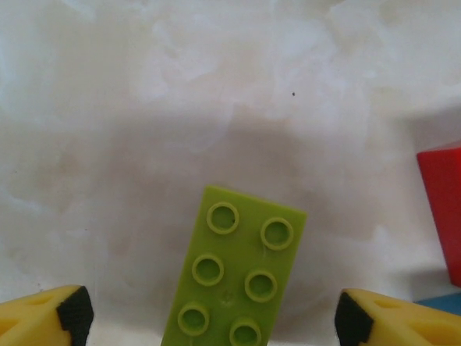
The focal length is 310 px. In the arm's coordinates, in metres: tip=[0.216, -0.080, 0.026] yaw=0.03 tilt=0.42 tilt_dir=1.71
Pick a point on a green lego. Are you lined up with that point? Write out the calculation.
Green lego: at (235, 281)
Where the gripper would land: (212, 302)
Gap right in the image ≈ 0.007 m
Gap up in the image ≈ 0.009 m
Image right, in the arm's axes = (cos(yaw), sin(yaw)) = (cos(0.03), sin(0.03)) = (1.000, 0.030)
Image up, in the arm's axes = (-sin(yaw), cos(yaw)) = (-0.030, 1.000)
Move = gap right · image right + gap up · image up = 0.007 · (1.000, 0.030) + 0.009 · (-0.030, 1.000) = (0.007, 0.009) m
Target = tip + move = (0.216, -0.080) + (0.007, 0.009) = (0.223, -0.071) m
Distance to move = √(0.007² + 0.009²) = 0.011 m
Lined up (within 0.02 m)? 0.011 < 0.02, so yes
